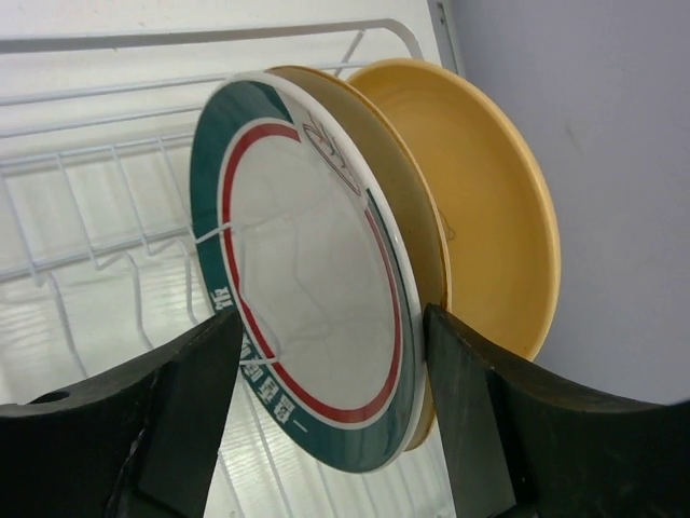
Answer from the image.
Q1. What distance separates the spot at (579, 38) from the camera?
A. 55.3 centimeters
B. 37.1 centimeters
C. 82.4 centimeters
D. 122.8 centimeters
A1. B. 37.1 centimeters

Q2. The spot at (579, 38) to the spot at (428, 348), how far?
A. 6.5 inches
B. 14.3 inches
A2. B. 14.3 inches

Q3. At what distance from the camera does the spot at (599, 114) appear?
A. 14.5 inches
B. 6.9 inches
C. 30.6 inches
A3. A. 14.5 inches

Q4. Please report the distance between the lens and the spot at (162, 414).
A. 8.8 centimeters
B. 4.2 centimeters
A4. A. 8.8 centimeters

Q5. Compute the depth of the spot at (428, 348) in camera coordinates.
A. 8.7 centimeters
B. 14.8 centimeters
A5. B. 14.8 centimeters

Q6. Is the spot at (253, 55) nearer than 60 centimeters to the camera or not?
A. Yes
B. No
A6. A. Yes

